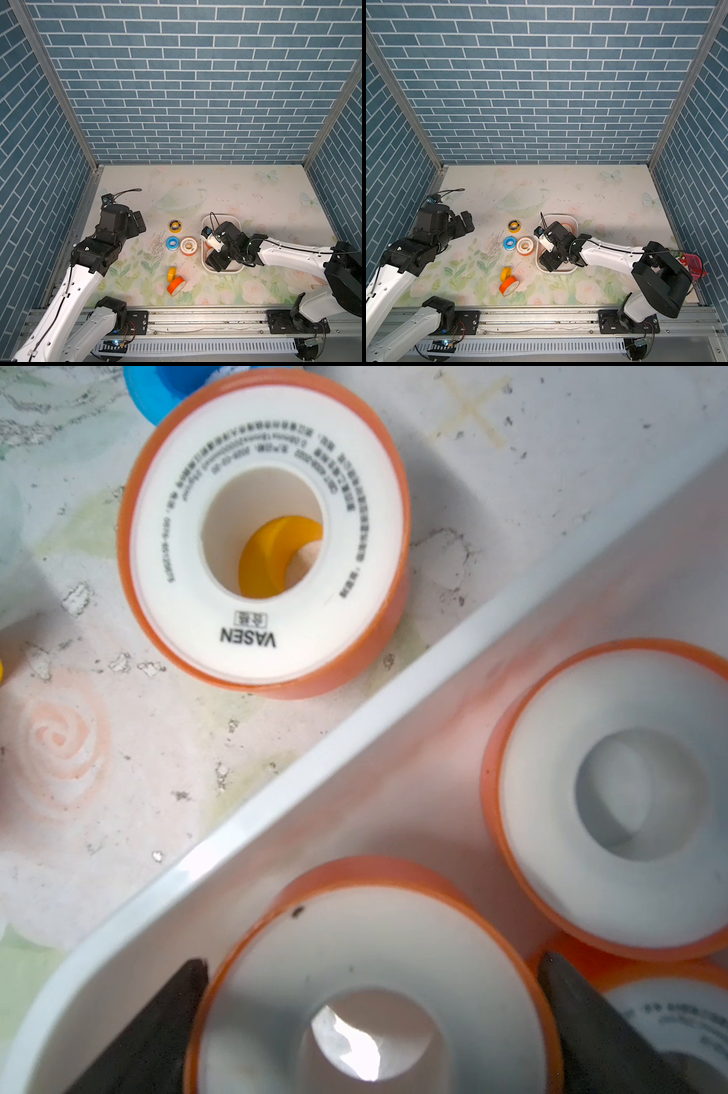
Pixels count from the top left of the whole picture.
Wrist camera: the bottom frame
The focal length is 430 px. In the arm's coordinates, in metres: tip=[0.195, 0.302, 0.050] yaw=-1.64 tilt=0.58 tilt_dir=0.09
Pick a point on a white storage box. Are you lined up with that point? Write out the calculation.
White storage box: at (275, 821)
Going straight down, the gripper lands at: (376, 916)
Gap right in the image: about -0.014 m
Gap up in the image: about 0.032 m
Image right, in the arm's axes = (cos(yaw), sin(yaw)) = (cos(-1.64), sin(-1.64)) = (-0.069, -0.998)
Image up, in the arm's axes = (-sin(yaw), cos(yaw)) = (0.998, -0.069)
Move = gap right * image right + gap up * image up = -0.014 * (-0.069, -0.998) + 0.032 * (0.998, -0.069) = (0.033, 0.012) m
Target = tip + move = (0.195, 0.302) + (0.033, 0.012) = (0.228, 0.314) m
Distance to move = sqrt(0.033^2 + 0.012^2) = 0.035 m
Lined up (within 0.02 m)? 0.035 >= 0.02, so no
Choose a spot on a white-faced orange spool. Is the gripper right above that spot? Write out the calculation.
White-faced orange spool: at (265, 533)
Going straight down, the gripper lands at: (376, 916)
Gap right in the image: about -0.033 m
Gap up in the image: about 0.108 m
Image right, in the arm's axes = (cos(yaw), sin(yaw)) = (cos(-1.64), sin(-1.64)) = (-0.069, -0.998)
Image up, in the arm's axes = (-sin(yaw), cos(yaw)) = (0.998, -0.069)
Move = gap right * image right + gap up * image up = -0.033 * (-0.069, -0.998) + 0.108 * (0.998, -0.069) = (0.110, 0.025) m
Target = tip + move = (0.195, 0.302) + (0.110, 0.025) = (0.305, 0.327) m
Distance to move = sqrt(0.110^2 + 0.025^2) = 0.113 m
Lined up (within 0.02 m)? 0.113 >= 0.02, so no
